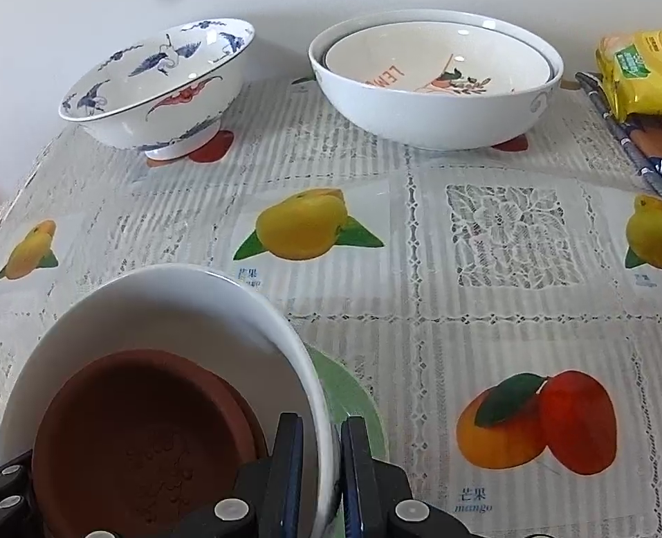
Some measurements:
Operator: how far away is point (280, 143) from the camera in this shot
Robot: 33.7 cm.
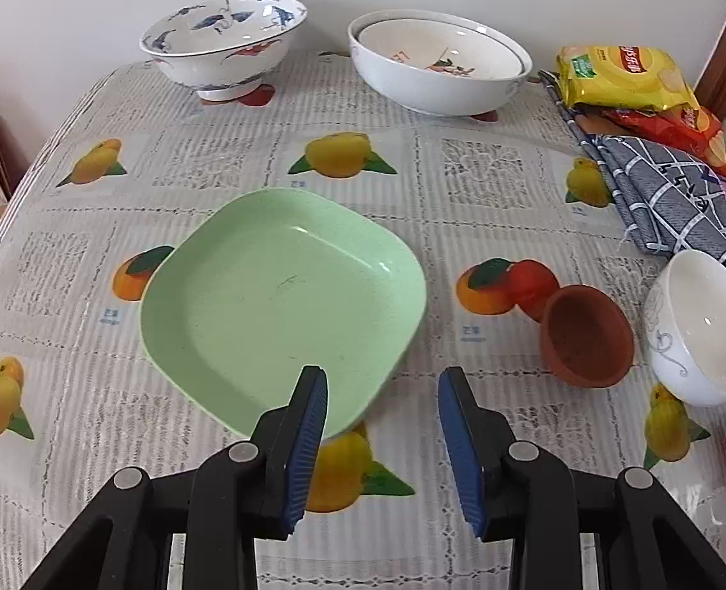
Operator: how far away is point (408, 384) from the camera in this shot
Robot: 22.5 cm.
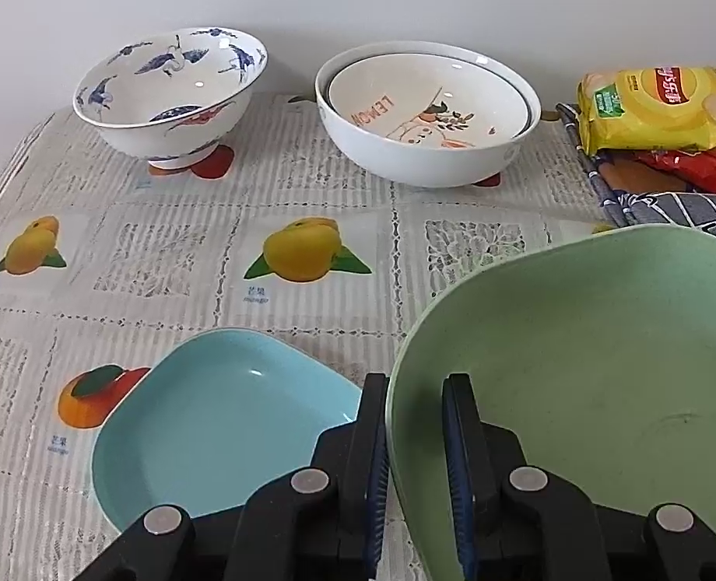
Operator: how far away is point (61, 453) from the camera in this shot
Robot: 24.8 cm.
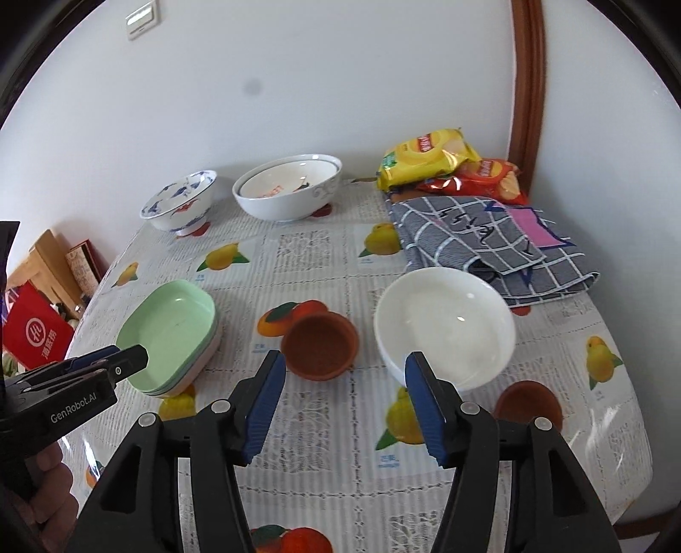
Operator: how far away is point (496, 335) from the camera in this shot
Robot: 19.9 cm.
